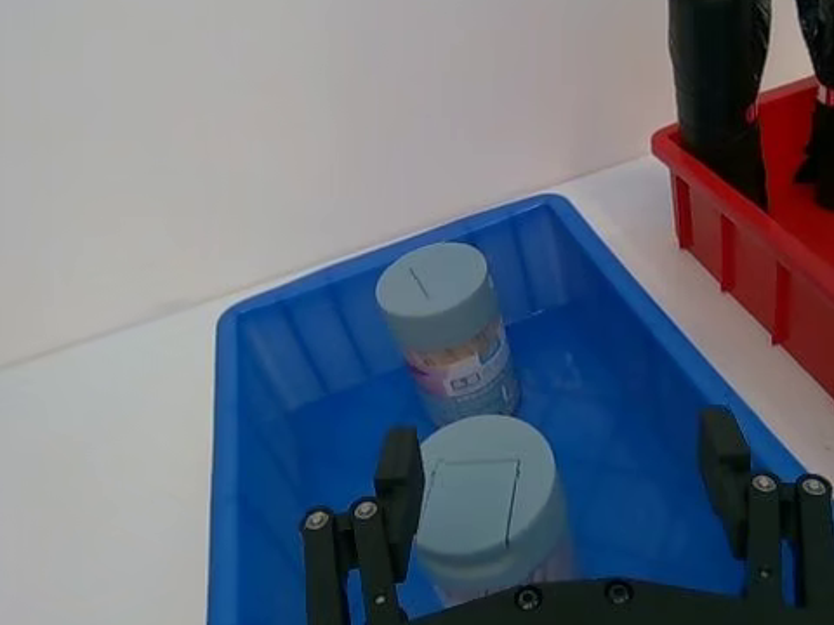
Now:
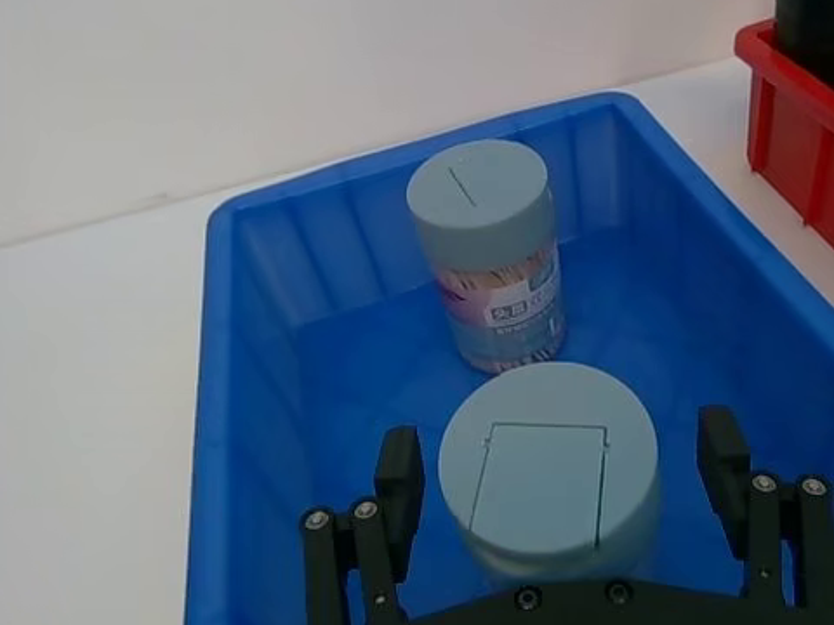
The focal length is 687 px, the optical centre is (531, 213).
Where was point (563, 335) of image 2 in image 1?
[516, 401]
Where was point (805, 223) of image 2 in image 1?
[723, 290]
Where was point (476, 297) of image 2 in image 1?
[436, 372]
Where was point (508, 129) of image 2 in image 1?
[461, 231]
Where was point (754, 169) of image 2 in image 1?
[682, 246]
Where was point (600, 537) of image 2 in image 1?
[509, 538]
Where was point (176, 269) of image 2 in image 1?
[187, 367]
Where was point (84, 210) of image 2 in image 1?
[105, 320]
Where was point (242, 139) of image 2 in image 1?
[242, 249]
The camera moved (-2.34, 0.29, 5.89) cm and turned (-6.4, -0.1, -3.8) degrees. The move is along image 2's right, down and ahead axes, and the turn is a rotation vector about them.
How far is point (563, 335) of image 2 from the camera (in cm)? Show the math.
Match in image 1: (516, 401)
Lens distortion: small
Corrected for the turn = (516, 401) rotated by (6.4, 0.1, 3.8) degrees = (508, 319)
Shift in x = 508 − 563 = -55 px
Pixels from centre = 508 − 531 = -23 px
Depth = (focal length × move right − pixels from centre × move ahead) / shift = (687 × (-2.34) − (-23) × 5.89) / (-55) = (-1607.58 − (-135.47)) / (-55) = -1472.11 / (-55) = 26.8 cm
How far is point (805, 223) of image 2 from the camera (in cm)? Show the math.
Match in image 1: (723, 290)
Lens distortion: small
Corrected for the turn = (723, 290) rotated by (6.4, 0.1, 3.8) degrees = (720, 225)
Shift in x = 720 − 805 = -85 px
Pixels from centre = 720 − 531 = 189 px
Depth = (focal length × move right − pixels from centre × move ahead) / shift = (687 × (-2.34) − 189 × 5.89) / (-85) = (-1607.58 − 1113.21) / (-85) = -2720.79 / (-85) = 32.0 cm
